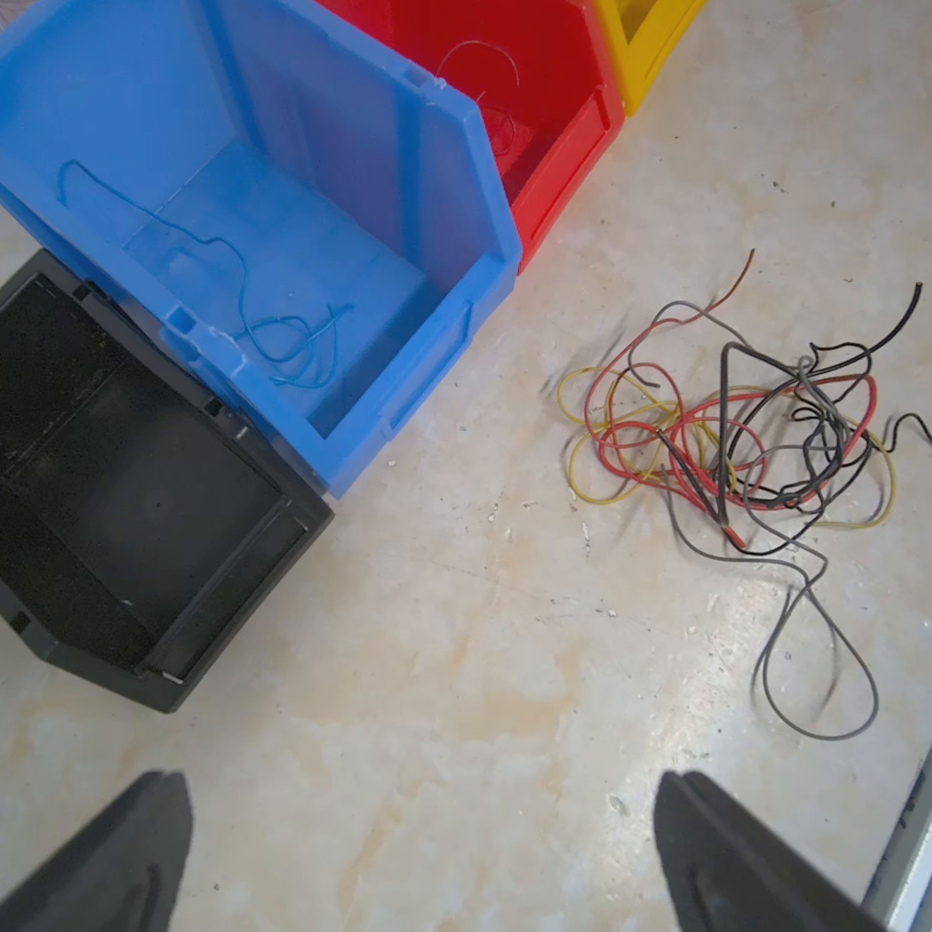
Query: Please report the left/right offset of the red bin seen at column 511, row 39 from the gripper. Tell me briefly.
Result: Estimate: 61 mm to the right.
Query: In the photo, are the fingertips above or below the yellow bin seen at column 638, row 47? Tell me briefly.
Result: In the photo, the fingertips are below the yellow bin seen at column 638, row 47.
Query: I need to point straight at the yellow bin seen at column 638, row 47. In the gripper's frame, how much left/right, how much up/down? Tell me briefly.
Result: Go 137 mm to the right and 163 mm up.
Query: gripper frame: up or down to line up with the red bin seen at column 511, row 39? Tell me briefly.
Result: The gripper should go up.
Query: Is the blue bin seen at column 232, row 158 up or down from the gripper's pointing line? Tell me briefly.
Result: You'd move up.
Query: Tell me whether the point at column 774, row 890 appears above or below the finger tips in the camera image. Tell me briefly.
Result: The point at column 774, row 890 appears below the finger tips in the camera image.
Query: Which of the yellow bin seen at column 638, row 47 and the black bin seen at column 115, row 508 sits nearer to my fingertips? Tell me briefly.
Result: the black bin
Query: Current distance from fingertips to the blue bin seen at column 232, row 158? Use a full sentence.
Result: The fingertips are 378 mm from the blue bin seen at column 232, row 158.
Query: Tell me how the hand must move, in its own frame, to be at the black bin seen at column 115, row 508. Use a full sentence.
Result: It's 163 mm to the left, 58 mm down and 198 mm forward.
